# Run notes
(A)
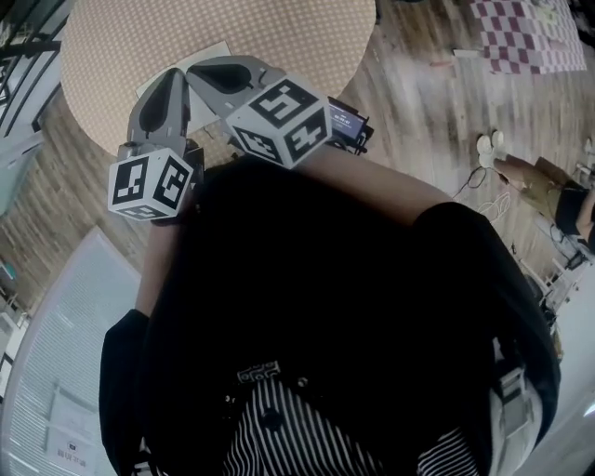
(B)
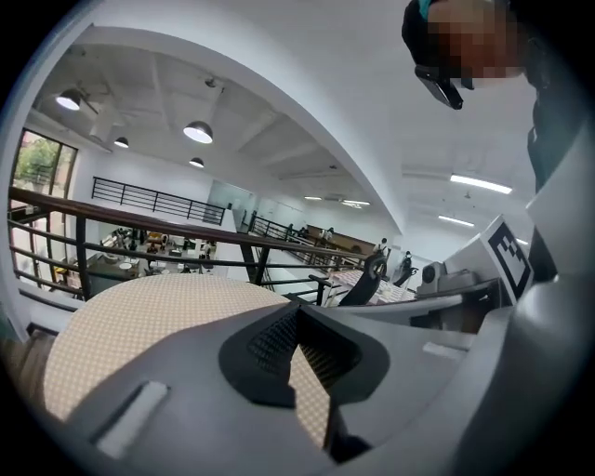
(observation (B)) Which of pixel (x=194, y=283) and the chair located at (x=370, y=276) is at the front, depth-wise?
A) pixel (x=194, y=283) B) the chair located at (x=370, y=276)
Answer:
A
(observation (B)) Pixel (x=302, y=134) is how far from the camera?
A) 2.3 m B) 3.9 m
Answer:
B
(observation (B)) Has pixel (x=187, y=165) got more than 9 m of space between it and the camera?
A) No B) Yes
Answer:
A
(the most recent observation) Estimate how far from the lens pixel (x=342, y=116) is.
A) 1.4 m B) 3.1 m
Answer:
A
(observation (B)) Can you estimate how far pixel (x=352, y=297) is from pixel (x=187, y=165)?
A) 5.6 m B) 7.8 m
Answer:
B
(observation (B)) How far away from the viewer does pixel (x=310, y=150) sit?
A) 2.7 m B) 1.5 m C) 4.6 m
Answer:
C
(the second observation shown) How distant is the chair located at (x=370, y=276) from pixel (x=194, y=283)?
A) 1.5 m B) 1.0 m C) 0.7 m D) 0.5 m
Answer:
B
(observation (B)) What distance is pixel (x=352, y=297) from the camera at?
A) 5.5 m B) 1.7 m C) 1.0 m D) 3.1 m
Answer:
C
